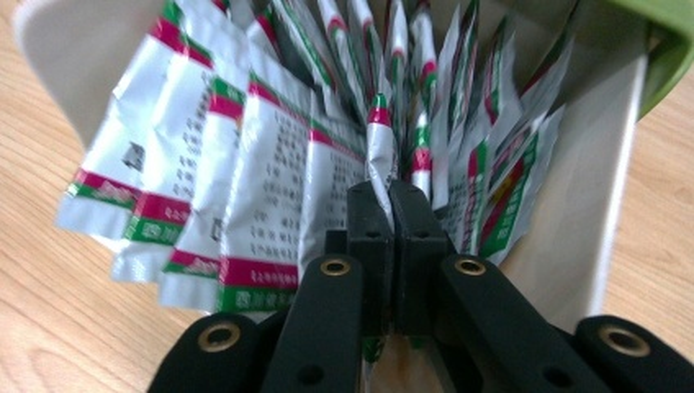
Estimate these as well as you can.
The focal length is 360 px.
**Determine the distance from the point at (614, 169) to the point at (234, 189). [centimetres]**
Straight line: 9.2 centimeters.

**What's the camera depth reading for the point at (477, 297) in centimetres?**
Approximately 6.3 centimeters.

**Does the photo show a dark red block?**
nope

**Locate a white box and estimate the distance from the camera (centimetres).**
(601, 197), 7.9 centimeters

